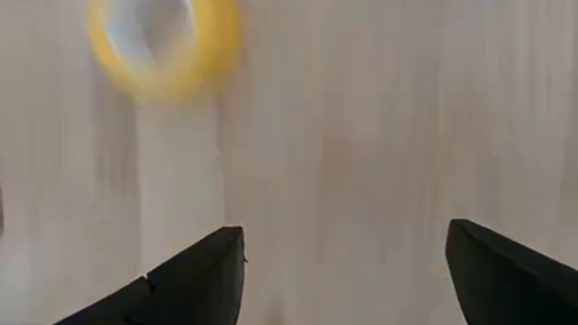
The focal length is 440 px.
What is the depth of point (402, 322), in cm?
18.4
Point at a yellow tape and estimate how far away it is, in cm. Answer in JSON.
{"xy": [198, 58], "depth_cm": 17.7}
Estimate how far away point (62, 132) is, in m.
0.230
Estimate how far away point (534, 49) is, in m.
0.161
